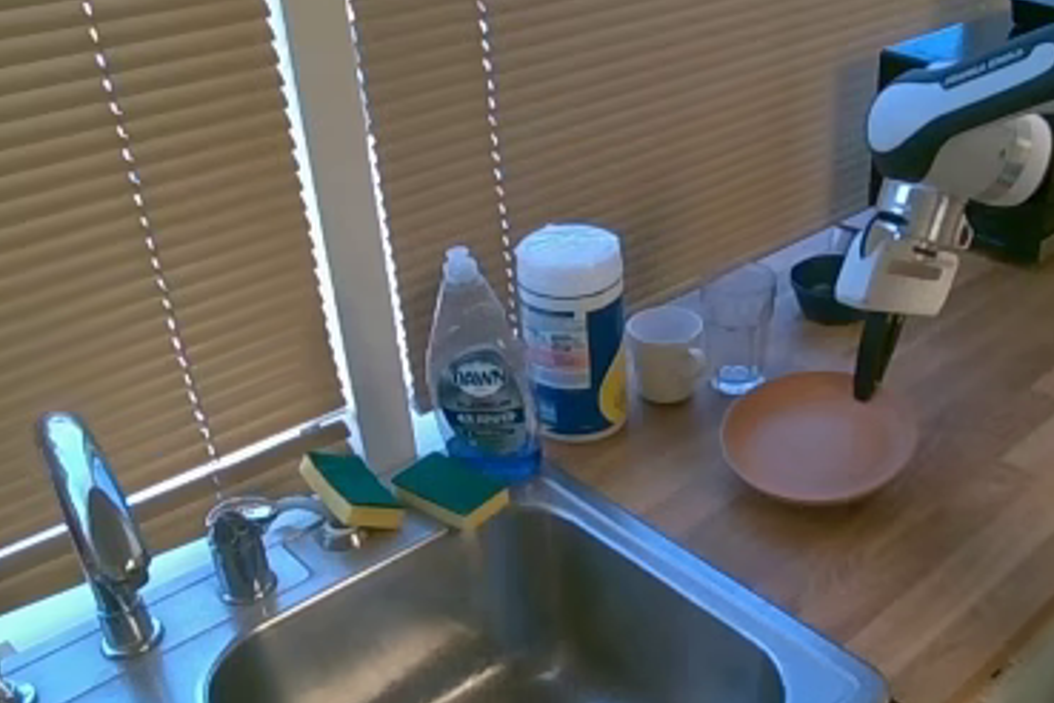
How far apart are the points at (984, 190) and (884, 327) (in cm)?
18.2
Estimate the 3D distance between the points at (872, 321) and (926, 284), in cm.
7.7
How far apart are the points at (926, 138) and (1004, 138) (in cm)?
8.4
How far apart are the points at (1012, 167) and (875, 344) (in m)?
0.232
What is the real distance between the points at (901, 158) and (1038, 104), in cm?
13.5
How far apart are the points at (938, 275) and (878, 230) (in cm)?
14.9
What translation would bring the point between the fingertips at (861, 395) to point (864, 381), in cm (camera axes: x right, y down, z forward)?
0.1, -1.5, -1.3
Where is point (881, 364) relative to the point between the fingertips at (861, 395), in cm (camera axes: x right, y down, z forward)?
1.8, -3.3, -1.3
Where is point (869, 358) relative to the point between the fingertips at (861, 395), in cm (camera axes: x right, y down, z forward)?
0.5, -3.9, -2.2
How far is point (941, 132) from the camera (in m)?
0.965
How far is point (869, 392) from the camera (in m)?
1.185
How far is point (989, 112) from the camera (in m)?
0.924
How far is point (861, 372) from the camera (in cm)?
118.4
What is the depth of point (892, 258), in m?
1.116
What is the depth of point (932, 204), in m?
1.114
